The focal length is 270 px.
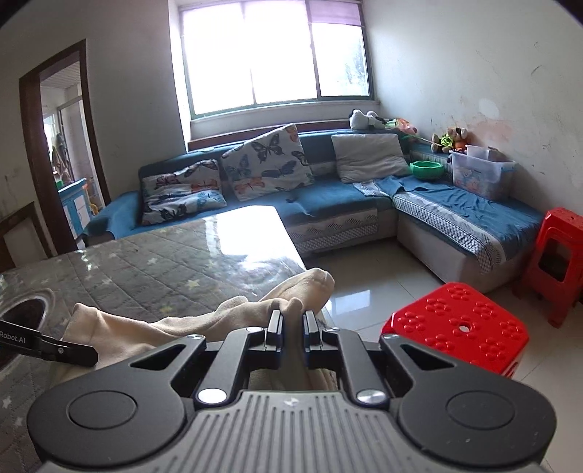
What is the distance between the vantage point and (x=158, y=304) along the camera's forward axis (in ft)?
1.09

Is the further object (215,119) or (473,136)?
(215,119)

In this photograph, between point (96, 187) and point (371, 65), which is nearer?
point (371, 65)

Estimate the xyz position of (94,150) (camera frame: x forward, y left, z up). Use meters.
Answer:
(1.718, 1.699, 0.870)

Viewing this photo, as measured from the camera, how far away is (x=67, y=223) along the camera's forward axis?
2.11 m

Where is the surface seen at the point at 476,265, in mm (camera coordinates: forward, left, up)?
(993, -810, -62)

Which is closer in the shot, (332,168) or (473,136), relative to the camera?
(473,136)

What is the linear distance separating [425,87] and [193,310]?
2.52 m

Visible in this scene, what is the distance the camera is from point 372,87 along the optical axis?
8.682 feet

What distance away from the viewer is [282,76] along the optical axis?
2.47 m

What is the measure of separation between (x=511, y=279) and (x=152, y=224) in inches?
86.21

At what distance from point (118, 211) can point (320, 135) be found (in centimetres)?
159.4

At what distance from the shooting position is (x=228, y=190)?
6.332ft

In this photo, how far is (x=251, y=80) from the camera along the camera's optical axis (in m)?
2.43

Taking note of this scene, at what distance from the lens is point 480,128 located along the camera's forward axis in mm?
1435

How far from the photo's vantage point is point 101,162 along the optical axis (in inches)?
70.20

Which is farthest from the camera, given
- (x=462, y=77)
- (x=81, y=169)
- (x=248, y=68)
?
(x=81, y=169)

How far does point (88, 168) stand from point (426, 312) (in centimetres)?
486.4

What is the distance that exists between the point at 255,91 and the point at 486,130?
225.6cm

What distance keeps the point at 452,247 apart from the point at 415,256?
360mm

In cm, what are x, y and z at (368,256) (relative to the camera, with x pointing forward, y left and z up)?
(162.7, -46.4, -3.0)

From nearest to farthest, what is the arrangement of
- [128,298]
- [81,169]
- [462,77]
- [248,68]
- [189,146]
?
[128,298]
[462,77]
[189,146]
[248,68]
[81,169]

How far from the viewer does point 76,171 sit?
3.16 m
